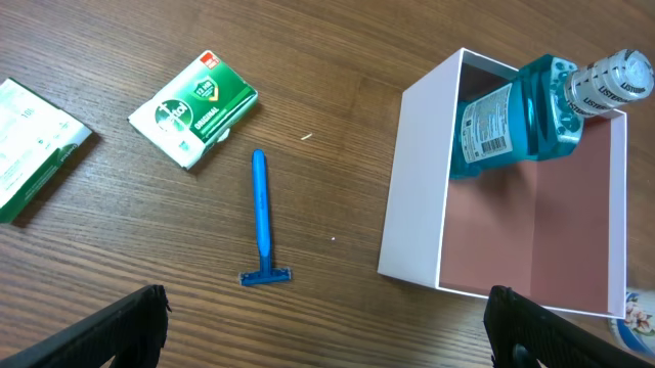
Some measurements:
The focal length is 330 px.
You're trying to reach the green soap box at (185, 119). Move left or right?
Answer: left
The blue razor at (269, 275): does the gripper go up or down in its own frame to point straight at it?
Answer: down
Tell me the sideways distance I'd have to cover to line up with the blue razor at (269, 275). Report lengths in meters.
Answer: left: 0.048
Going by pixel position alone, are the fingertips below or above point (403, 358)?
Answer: above
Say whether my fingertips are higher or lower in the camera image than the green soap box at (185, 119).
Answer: lower
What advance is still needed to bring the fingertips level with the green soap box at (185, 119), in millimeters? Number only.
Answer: 182
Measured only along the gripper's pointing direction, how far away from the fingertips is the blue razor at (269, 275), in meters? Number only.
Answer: 0.145
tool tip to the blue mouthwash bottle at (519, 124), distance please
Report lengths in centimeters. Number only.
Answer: 23.5
